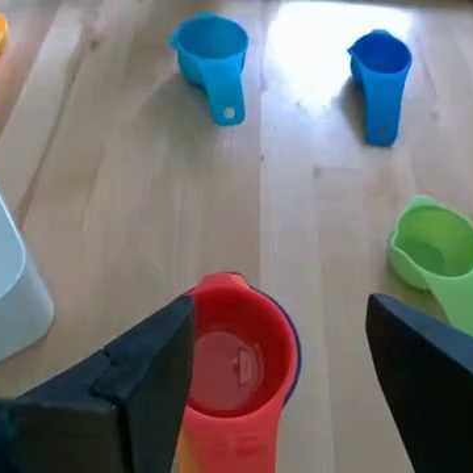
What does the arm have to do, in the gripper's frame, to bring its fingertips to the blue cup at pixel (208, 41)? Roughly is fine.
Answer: Move 42mm to the left, 91mm up and 368mm forward.
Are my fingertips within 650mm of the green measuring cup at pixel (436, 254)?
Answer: yes
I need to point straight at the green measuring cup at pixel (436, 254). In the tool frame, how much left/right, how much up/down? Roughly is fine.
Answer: Aligning the claw with the green measuring cup at pixel (436, 254) in the tool frame takes 145mm to the right and 73mm down.
